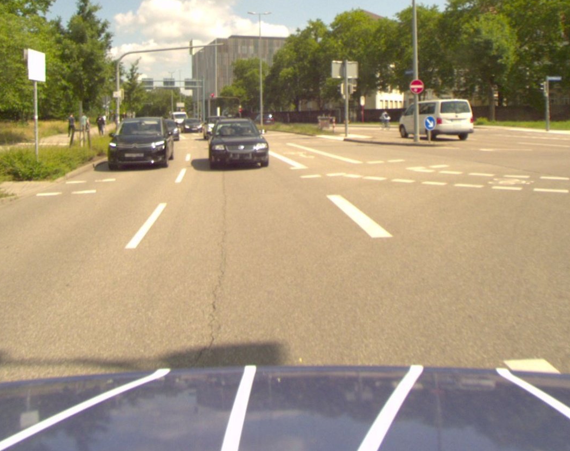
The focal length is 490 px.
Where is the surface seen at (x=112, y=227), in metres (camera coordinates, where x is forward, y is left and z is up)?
(7.54, 2.67, -0.02)

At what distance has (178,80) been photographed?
71.9m

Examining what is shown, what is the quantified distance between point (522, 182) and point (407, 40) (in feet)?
200

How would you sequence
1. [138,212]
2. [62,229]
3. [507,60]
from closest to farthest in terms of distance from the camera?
[62,229] → [138,212] → [507,60]

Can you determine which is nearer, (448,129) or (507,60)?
(448,129)

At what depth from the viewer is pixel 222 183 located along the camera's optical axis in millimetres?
12121

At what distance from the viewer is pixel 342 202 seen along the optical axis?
945 centimetres

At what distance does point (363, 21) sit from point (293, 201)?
72.3 m

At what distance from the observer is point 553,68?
178ft

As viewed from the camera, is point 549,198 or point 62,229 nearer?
point 62,229

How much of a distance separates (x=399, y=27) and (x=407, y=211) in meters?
63.8

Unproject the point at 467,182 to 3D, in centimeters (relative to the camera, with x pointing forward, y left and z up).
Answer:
(1160, -412, 105)

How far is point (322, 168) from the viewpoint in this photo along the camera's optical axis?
15026mm

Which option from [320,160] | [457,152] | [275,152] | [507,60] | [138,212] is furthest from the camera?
[507,60]

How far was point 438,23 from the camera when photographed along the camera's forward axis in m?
66.4

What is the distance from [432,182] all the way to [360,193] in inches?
88.2

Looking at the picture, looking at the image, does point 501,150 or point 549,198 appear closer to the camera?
point 549,198

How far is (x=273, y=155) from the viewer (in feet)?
66.9

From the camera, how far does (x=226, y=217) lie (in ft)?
26.8

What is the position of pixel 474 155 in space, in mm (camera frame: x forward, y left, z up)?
(17628, -6592, 2543)

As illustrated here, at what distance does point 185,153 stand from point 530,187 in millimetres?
14721

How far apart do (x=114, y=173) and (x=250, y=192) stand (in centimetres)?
615

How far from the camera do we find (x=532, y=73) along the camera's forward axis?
5824cm
